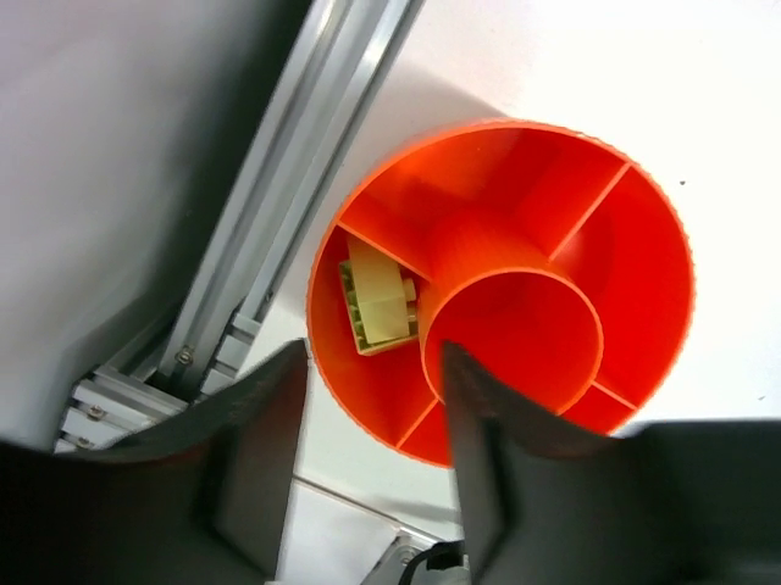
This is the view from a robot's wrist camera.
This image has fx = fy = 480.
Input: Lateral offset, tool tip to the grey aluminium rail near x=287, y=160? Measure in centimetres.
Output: left by 6
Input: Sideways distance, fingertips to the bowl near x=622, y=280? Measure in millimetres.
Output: right by 117
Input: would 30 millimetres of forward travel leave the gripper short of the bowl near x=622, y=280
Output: Yes
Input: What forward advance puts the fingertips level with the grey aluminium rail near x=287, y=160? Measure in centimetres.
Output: 17
